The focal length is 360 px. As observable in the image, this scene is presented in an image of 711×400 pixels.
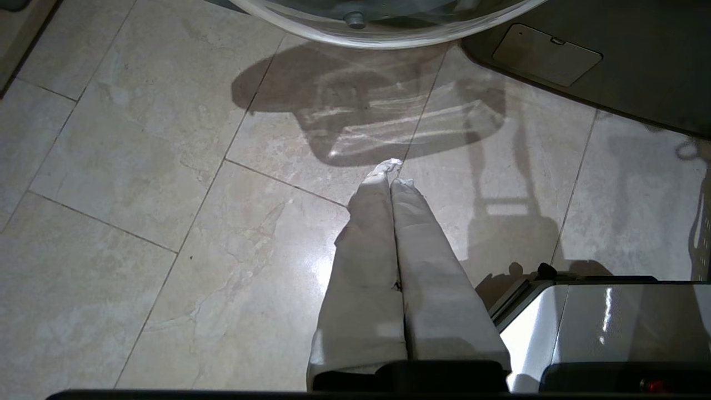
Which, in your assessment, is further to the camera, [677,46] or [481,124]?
[481,124]

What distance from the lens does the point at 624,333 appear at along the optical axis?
1.400 feet

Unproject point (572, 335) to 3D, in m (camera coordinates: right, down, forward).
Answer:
(0.258, 0.153, 0.426)

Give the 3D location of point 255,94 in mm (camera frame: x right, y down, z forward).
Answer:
(-204, -231, 749)

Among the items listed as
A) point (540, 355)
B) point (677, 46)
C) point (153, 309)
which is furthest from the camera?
point (153, 309)

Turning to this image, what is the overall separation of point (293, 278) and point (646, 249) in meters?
0.681

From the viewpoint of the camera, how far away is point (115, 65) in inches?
29.89

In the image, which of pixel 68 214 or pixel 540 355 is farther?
pixel 68 214

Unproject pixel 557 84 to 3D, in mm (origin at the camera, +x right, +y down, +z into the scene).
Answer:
(403, -241, 713)

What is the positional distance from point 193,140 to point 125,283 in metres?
0.303

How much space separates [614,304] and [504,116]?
0.433 meters

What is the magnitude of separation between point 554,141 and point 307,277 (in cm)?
56.4

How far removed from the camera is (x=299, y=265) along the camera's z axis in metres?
0.691

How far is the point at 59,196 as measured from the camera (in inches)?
28.13

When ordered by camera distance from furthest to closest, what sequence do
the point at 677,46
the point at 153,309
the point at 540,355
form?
1. the point at 153,309
2. the point at 677,46
3. the point at 540,355

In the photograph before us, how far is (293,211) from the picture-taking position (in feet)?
2.324

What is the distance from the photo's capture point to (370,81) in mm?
755

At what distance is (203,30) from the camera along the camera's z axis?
774mm

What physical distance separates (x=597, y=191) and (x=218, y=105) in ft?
2.572

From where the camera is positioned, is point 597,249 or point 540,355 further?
point 597,249

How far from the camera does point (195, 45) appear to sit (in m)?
0.768

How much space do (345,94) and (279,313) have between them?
1.493 ft

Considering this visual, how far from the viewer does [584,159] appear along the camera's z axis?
2.380 feet
